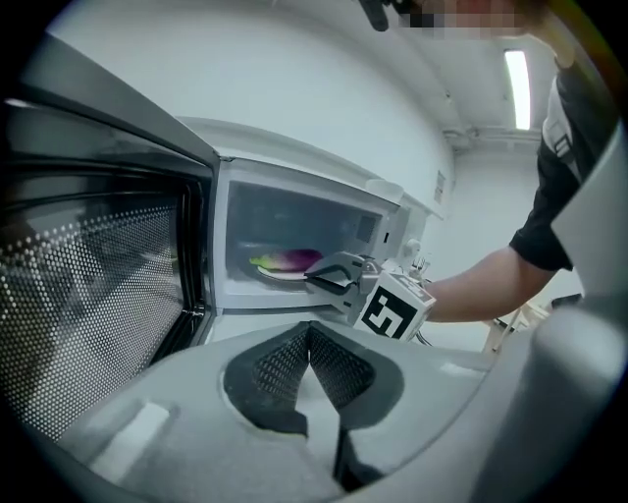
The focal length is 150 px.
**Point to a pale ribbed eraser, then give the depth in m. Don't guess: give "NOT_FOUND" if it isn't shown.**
NOT_FOUND

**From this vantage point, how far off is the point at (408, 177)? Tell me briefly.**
1.64 metres, roughly.

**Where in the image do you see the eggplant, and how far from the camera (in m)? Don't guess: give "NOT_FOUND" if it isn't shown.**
(291, 259), 0.32 metres

